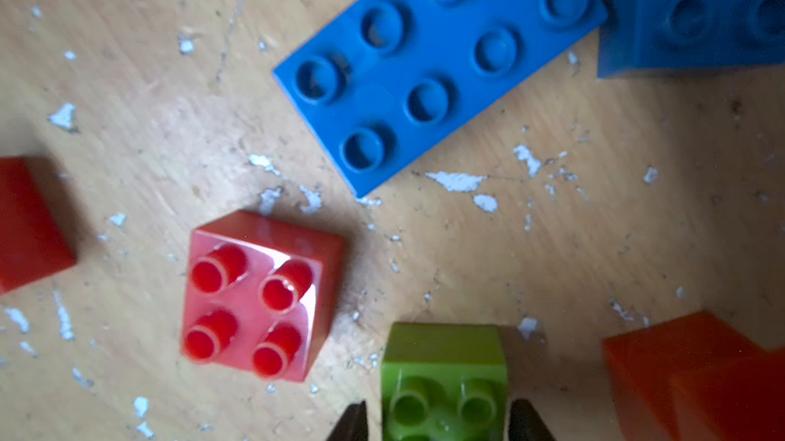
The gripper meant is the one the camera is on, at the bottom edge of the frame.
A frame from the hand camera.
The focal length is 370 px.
- in-plane offset from the tool axis to the small red square brick @ <259, 296>: 1.5 in to the left; 1.4 in up
- the lime green brick @ <443, 429> depth: 3.6 in
- shift to point the jaws at the blue oblong brick @ <438, 37>: 0.1 in to the right; 3.3 in up
- gripper advance to level with the blue oblong brick @ <438, 37>: 0.7 in
